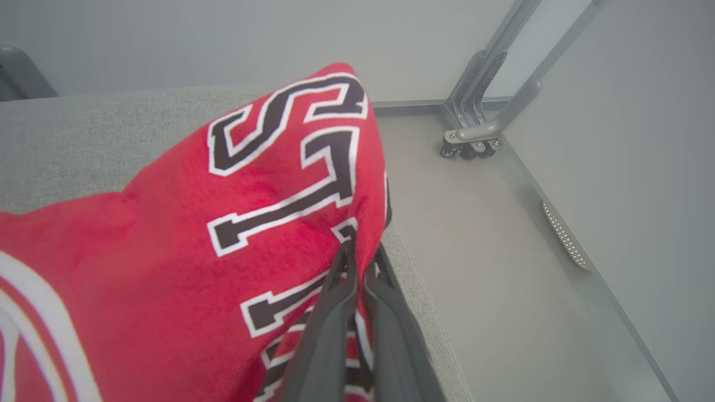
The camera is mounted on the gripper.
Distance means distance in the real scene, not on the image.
1. How far is it from the spot at pixel 528,31 over to the spot at pixel 170,82?
Close to 80.2 cm.
2. How far off is the spot at pixel 465,34 from whoever took this picture?
That's 63.2 cm.
3. Taking 20 cm as the threshold, is the spot at pixel 172,37 beyond it from the camera? (yes/no)
yes
4. Tell which is farther away: the spot at pixel 170,82 or the spot at pixel 528,31.
The spot at pixel 528,31 lies farther out.
5. What distance separates the spot at pixel 417,59 from the camera?
It's roughly 65.7 cm from the lens.
6. Please tell me the depth of the spot at pixel 162,120 as seen from the camera.
Its depth is about 22.3 cm.
7. Could you estimate how far the spot at pixel 501,29 is from the camera?
It's roughly 63.9 cm from the lens.
